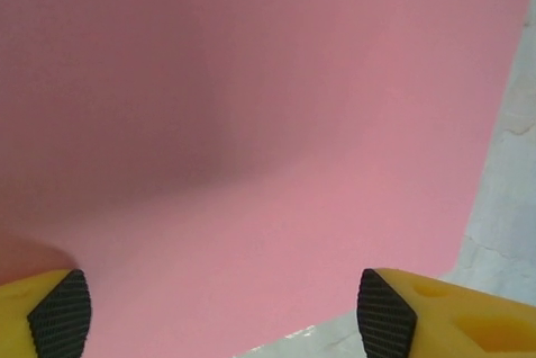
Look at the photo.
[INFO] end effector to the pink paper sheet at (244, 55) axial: 1 inch.
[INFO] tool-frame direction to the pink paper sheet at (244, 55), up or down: Move the gripper up.
